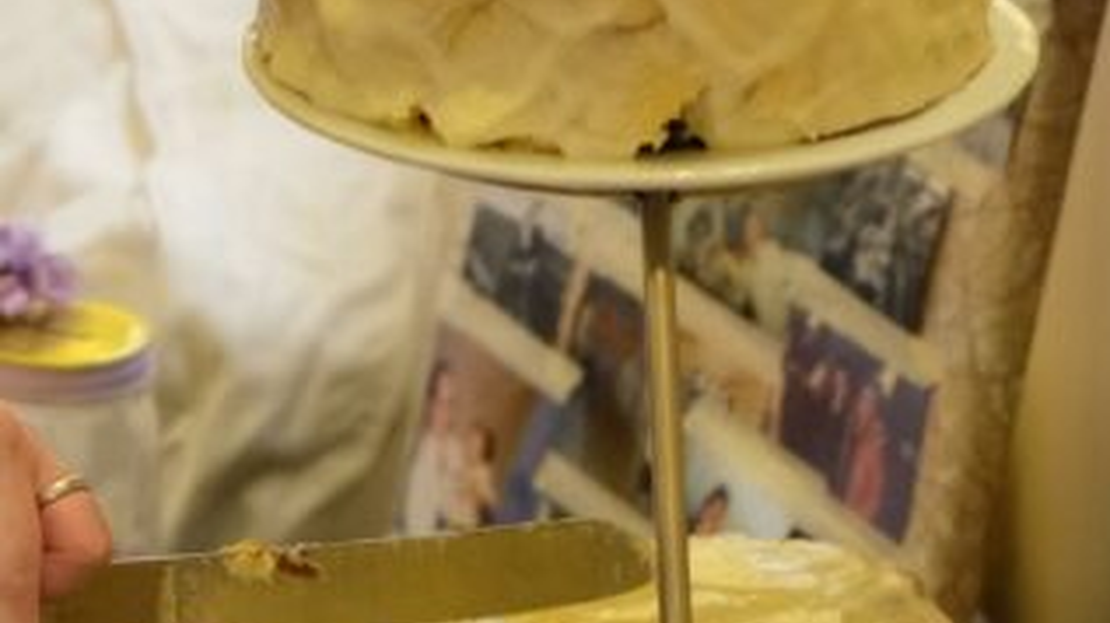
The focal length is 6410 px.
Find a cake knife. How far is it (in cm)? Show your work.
Pixel: (341, 586)
Endpoints: (40, 614), (649, 551)
Apparent size = sqrt((649 - 40)^2 + (614 - 551)^2) = 612 px
Actual size: about 17.1 cm
Distance from the camera = focal length * actual size / apparent size = 6410 * 17.1 / 612 = 179.1 cm
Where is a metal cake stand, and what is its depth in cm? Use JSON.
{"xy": [667, 551], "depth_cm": 176.9}
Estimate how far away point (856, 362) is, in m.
2.431
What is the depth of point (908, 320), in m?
2.395
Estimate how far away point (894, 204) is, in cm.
241.0
